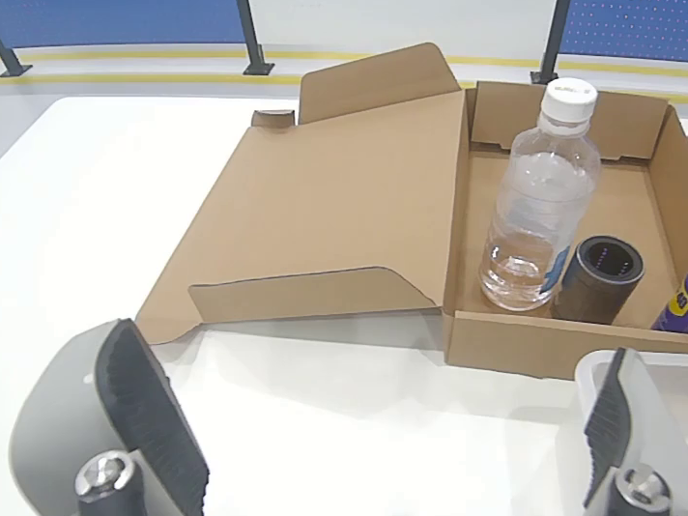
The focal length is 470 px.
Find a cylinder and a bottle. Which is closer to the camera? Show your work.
Cylinder: at (605, 269), depth: about 35.7 cm
Bottle: at (545, 194), depth: about 30.0 cm
Compare the depths: 30.0 < 35.7
Answer: bottle
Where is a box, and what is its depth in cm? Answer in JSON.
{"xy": [356, 209], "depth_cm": 42.0}
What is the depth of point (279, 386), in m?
0.365
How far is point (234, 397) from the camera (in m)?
0.360
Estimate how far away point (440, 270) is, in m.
0.345
